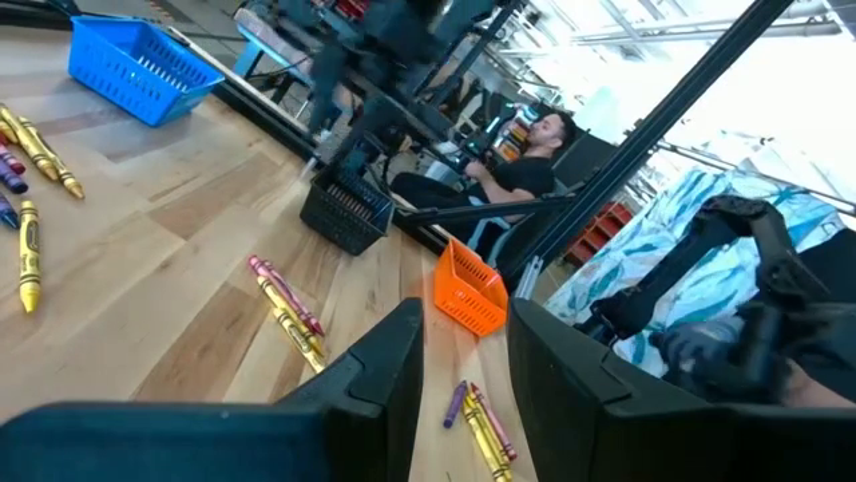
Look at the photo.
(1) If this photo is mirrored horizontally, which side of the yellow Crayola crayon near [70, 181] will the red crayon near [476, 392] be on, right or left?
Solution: left
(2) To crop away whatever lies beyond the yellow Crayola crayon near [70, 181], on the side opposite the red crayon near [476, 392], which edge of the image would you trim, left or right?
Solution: left
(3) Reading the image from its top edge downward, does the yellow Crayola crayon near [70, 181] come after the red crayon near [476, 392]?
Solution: no
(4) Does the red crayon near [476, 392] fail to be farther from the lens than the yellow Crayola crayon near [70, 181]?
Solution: no
